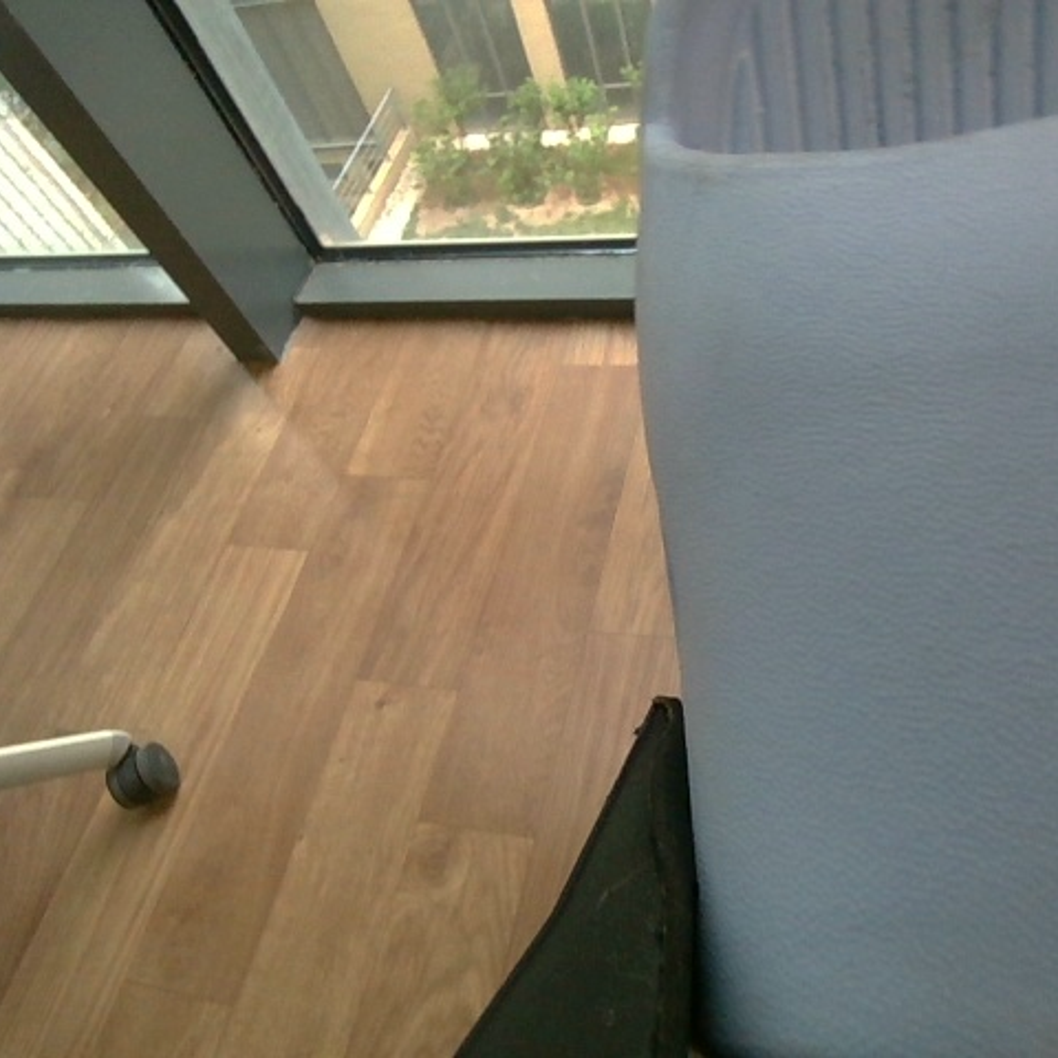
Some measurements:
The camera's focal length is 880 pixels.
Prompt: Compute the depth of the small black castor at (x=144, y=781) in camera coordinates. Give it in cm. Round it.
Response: 76 cm

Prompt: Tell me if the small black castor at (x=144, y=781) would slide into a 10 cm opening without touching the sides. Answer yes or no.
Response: Yes

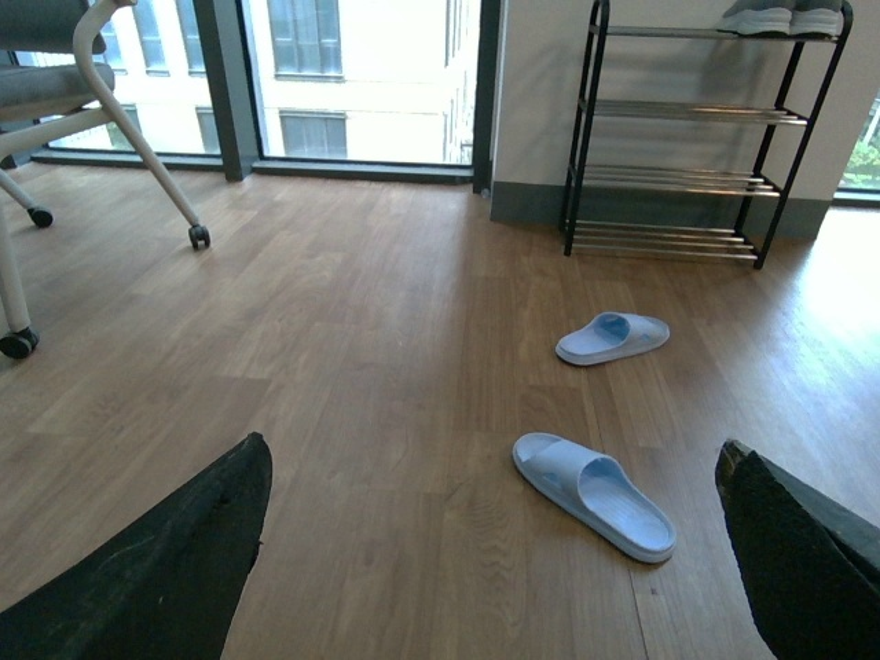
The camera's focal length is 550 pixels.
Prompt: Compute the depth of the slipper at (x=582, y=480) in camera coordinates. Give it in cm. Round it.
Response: 70 cm

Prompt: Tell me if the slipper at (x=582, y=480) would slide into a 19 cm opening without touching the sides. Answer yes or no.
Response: Yes

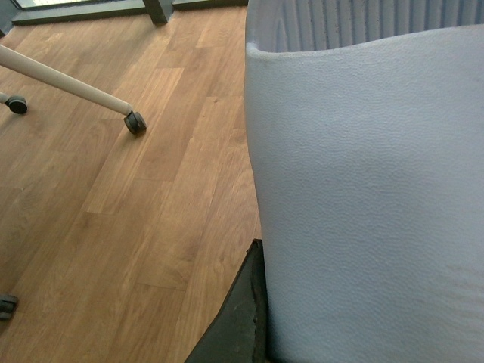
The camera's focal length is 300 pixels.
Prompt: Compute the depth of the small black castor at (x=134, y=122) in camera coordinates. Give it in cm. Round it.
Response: 80 cm

